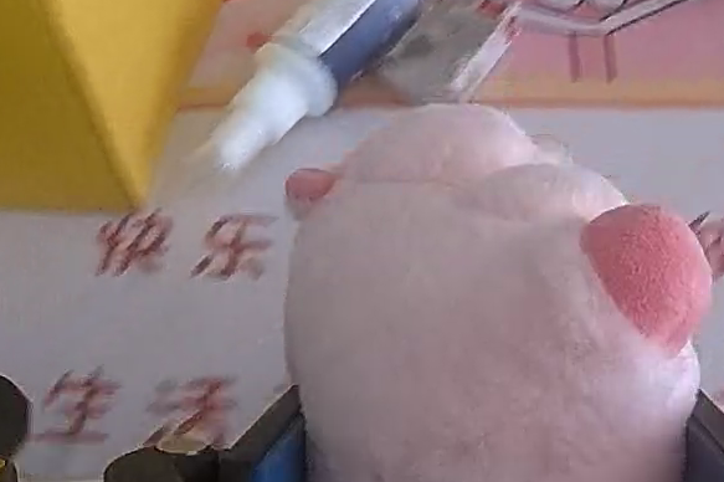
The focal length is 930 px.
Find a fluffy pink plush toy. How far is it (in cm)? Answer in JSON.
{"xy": [491, 327], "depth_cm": 11.3}
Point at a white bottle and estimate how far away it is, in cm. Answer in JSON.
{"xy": [345, 30], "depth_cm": 32.7}
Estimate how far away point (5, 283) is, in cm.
29.1
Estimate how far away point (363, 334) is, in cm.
11.9
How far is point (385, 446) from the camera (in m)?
0.115
